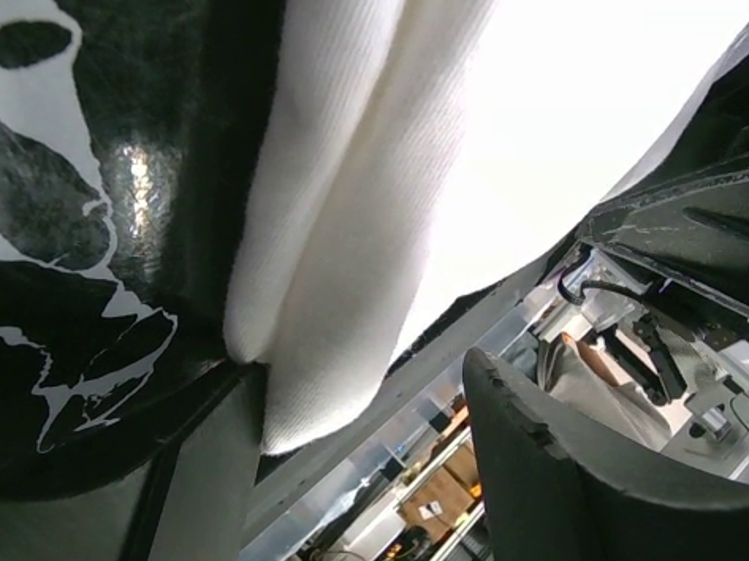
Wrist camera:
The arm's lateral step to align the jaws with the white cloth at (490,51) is 0.7 in right.
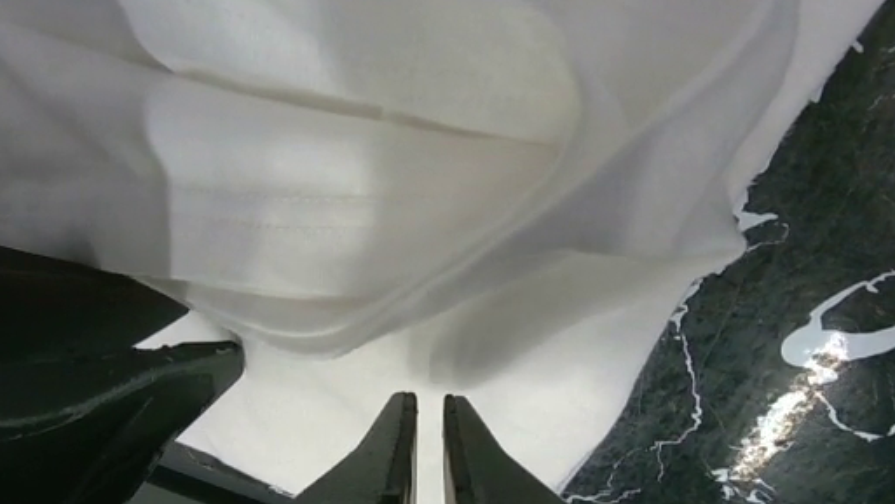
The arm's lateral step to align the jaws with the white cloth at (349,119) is 0.5 in left.
